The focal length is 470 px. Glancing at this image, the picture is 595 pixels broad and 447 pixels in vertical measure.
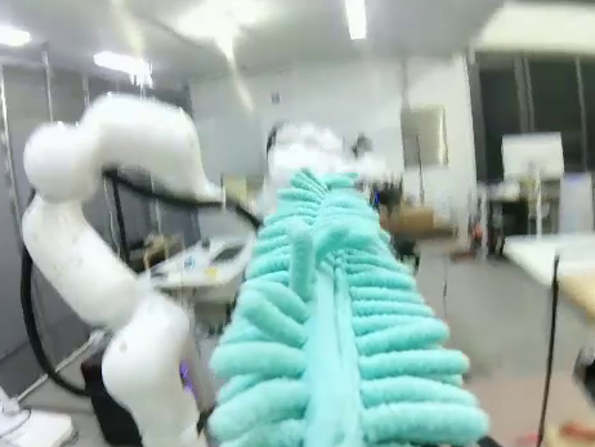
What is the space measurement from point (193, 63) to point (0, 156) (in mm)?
2622

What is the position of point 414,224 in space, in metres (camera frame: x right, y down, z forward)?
(0.575, 0.002, 2.243)

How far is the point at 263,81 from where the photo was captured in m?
5.94

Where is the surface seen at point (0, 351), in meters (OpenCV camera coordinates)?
(-2.404, 0.960, 3.093)

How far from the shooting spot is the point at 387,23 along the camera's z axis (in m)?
3.87

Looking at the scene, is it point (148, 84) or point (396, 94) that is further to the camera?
point (396, 94)

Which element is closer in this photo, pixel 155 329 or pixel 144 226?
pixel 155 329

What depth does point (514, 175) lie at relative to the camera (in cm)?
506.4

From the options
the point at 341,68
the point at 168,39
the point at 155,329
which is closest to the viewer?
the point at 155,329

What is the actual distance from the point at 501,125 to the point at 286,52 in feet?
10.41

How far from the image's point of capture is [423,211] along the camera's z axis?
227.5 centimetres

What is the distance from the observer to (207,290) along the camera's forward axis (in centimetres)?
253.8

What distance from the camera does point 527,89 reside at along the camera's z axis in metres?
5.94

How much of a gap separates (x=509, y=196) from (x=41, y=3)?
5079 millimetres

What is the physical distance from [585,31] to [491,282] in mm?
3865

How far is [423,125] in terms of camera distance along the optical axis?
5975mm

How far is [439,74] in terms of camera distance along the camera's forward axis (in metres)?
5.84
